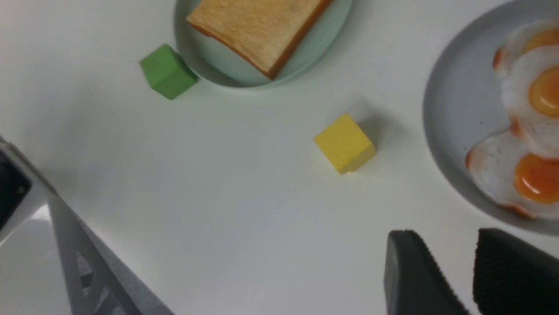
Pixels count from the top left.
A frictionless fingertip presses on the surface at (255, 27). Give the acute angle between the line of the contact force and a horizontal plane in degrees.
90

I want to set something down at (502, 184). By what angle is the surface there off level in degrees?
5

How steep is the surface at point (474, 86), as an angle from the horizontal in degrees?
1

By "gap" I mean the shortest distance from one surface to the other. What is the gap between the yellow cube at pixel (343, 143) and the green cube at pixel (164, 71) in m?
0.153

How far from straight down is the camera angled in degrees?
24

